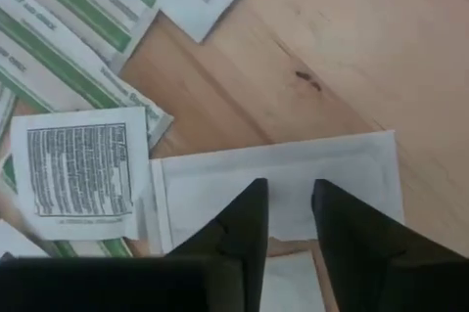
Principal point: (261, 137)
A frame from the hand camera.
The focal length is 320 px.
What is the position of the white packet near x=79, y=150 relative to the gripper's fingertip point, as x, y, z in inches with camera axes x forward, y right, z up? (0.2, -3.0, 0.5)
